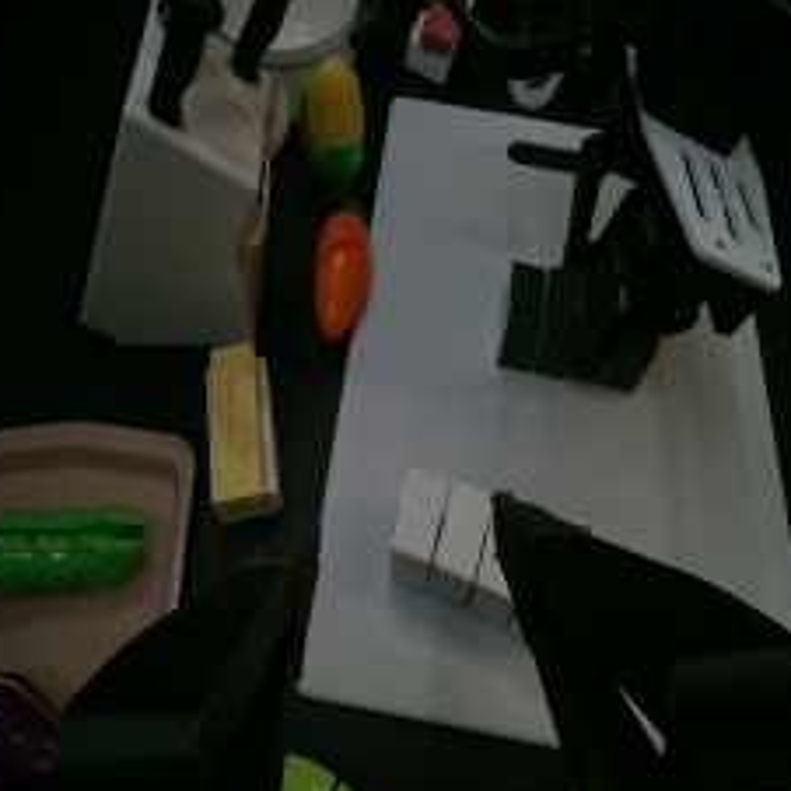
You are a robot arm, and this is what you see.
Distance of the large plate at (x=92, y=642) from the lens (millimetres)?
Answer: About 284 mm.
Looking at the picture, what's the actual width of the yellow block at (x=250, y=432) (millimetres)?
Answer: About 34 mm across.
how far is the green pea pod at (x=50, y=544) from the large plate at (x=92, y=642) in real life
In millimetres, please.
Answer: It's about 44 mm.
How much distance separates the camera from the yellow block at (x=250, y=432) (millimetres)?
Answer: Its depth is about 299 mm.
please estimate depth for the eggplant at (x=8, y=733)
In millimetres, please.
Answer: It's about 235 mm away.
